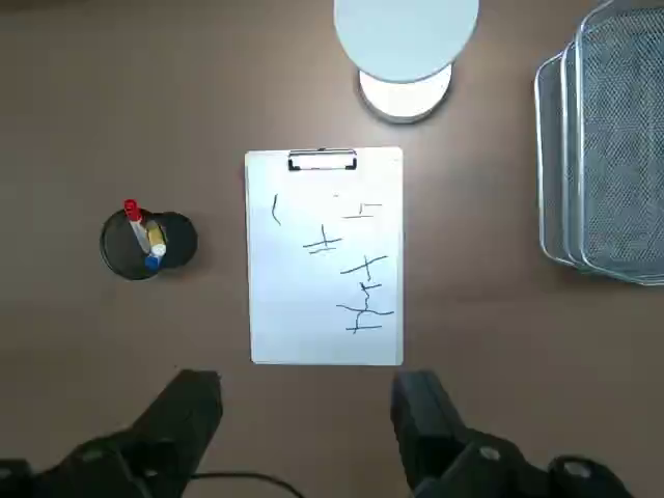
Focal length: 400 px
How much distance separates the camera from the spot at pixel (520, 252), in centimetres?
55.0
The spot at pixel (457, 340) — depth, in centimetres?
56.7
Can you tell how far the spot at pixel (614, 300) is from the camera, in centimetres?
54.6
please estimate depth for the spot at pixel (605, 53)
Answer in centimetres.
48.2
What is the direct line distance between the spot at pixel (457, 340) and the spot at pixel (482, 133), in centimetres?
28.9
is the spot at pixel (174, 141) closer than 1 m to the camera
Yes
